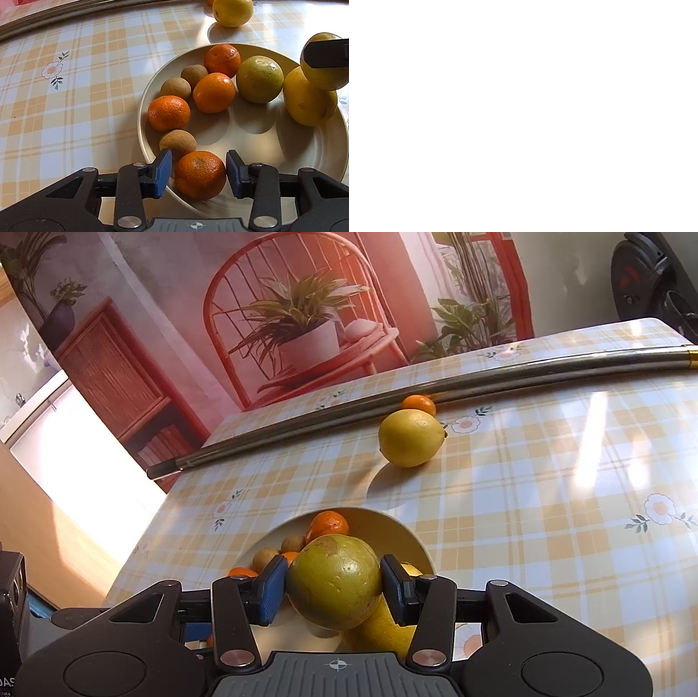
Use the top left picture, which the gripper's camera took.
How wide is the green-yellow fruit at pixel 259,79 from the gripper's point of view in cm? A rough figure will do. Number only.

5

Give me the range from the camera to the large yellow fruit at pixel 306,98. In cm, please. A rough figure will do. Number only.

19

Which is at a greater distance from the camera, the long metal pole at pixel 93,3 or the green-yellow fruit at pixel 259,79?

long metal pole

What is the depth value of the lemon at pixel 232,9 in cm? A rough figure will do. Number only.

29

